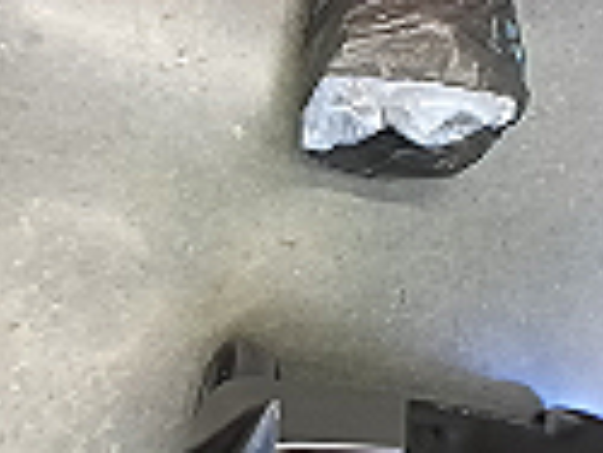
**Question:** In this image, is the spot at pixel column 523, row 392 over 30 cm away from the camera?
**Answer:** Yep

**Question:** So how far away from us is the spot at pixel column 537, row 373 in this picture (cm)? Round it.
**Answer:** It's about 80 cm away.

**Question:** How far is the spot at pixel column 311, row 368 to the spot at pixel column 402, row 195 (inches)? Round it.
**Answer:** Straight line: 12 in.

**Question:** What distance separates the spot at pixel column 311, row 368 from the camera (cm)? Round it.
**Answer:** 67 cm from the camera.

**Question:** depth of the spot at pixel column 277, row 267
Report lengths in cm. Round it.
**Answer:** Roughly 65 cm.

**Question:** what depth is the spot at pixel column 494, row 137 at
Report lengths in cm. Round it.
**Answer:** 60 cm.

